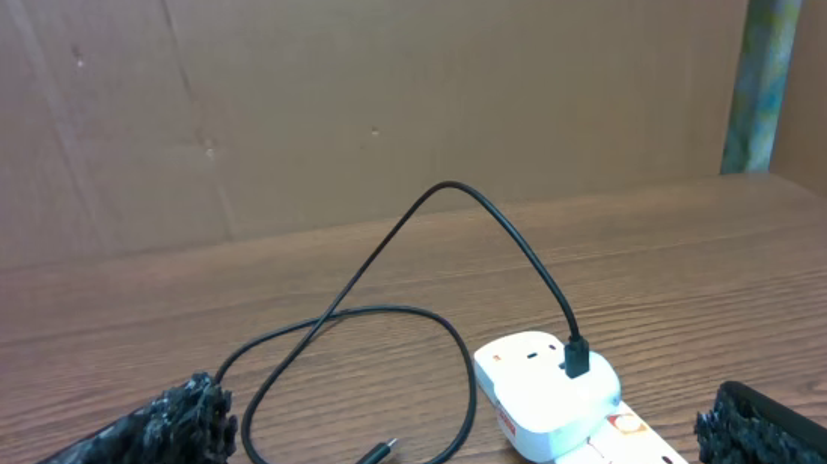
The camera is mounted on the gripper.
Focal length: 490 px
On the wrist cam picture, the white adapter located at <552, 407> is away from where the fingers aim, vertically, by 12.7 cm down.
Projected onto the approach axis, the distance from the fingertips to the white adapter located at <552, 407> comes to 12.7 cm.
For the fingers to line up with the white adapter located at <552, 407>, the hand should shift 4.0 cm right.
